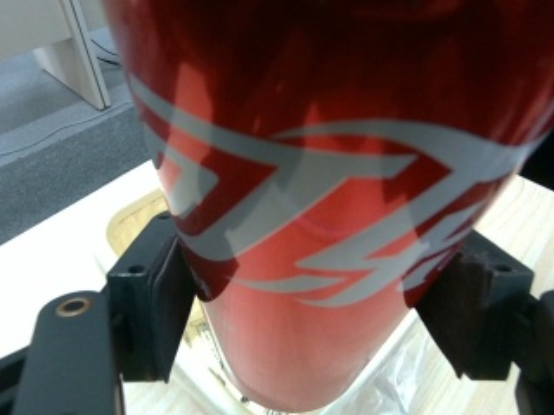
Point (106, 56) is further than point (482, 225) by how much?
153 centimeters
Could you figure out which of point (37, 83) and point (509, 234) is farther away?
Point (37, 83)
Pick the farther one: point (459, 294) or point (38, 166).
Point (38, 166)
how far away is point (489, 362) from the camera in this shot
8 centimeters
Can you estimate how far point (37, 83) is from point (482, 225)?
202 centimeters
